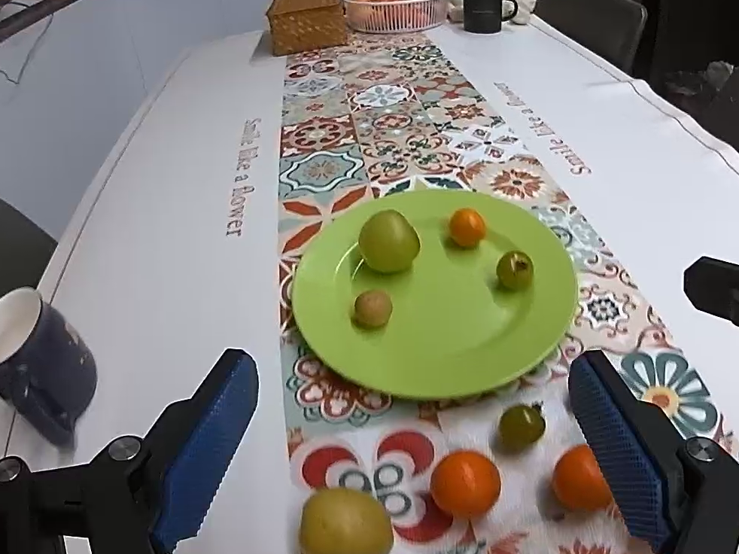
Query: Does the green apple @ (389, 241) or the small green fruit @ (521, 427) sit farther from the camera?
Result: green apple
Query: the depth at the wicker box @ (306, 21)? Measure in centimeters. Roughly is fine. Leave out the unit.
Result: 84
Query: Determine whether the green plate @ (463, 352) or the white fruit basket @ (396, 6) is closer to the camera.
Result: green plate
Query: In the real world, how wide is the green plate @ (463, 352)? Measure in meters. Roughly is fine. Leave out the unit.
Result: 0.22
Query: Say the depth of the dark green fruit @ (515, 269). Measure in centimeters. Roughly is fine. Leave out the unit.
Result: 35
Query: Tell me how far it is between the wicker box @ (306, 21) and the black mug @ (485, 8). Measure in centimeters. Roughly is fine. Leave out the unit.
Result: 37
